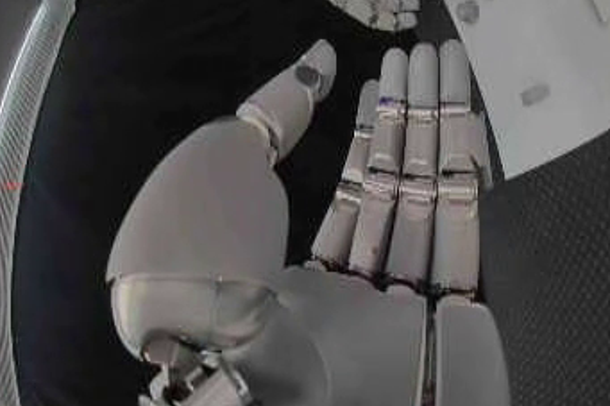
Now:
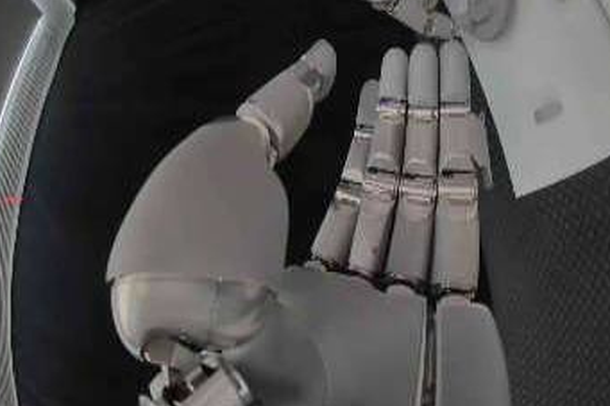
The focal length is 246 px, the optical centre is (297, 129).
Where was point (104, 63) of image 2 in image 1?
[105, 50]
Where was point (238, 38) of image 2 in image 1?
[238, 26]
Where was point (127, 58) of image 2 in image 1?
[128, 45]
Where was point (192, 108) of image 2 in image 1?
[192, 94]
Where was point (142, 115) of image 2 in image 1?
[142, 101]
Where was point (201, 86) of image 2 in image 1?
[201, 73]
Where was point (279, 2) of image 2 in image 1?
out of view
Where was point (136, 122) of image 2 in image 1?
[137, 108]
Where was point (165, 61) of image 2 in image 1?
[166, 48]
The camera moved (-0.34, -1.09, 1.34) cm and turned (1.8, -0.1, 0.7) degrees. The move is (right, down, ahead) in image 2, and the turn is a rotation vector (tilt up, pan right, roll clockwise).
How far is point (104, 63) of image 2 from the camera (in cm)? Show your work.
In image 1: (105, 50)
Lens distortion: too large to triangulate
Estimated depth ≈ 105.6 cm
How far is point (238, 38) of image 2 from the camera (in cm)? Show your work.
In image 1: (238, 26)
Lens distortion: too large to triangulate
Estimated depth ≈ 98.2 cm
